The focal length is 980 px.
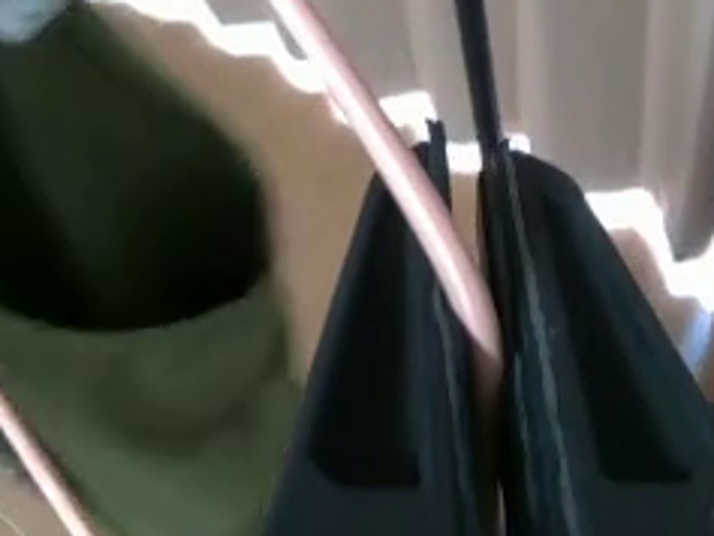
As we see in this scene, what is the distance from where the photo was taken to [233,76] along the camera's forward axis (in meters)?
1.573

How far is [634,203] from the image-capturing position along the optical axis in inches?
48.53

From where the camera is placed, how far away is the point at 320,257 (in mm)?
1370

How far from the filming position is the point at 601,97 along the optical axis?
3.624 ft

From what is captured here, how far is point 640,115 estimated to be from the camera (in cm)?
109.3

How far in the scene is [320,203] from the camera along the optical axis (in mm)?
1416

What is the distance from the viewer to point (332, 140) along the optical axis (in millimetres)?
1483

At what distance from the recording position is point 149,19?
5.164 ft

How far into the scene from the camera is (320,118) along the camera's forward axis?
1516 millimetres
